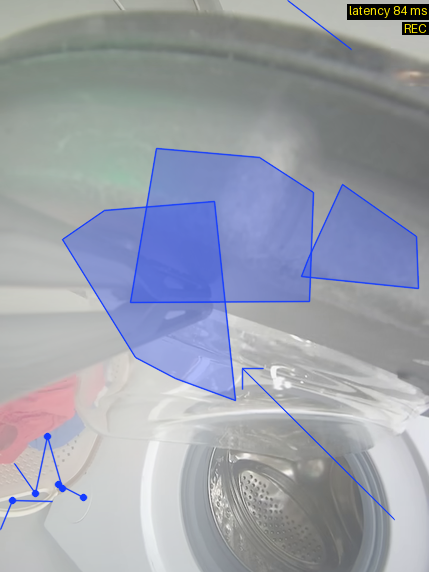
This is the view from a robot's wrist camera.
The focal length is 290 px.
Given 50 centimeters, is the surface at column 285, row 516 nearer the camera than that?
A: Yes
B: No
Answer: B
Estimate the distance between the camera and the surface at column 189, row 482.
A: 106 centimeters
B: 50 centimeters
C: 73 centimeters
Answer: B
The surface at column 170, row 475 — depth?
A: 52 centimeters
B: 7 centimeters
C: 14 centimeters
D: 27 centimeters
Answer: A
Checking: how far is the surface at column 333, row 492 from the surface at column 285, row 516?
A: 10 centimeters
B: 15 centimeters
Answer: B
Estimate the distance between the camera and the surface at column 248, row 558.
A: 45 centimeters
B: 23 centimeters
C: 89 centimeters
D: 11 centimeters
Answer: A
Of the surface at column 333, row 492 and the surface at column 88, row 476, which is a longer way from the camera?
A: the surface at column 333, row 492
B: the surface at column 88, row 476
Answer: A
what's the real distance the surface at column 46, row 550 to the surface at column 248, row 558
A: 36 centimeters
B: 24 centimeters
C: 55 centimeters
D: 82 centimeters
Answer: C
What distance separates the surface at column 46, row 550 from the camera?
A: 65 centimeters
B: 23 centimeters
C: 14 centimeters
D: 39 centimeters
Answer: A
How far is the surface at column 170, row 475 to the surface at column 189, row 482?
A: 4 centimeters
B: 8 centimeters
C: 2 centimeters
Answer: A
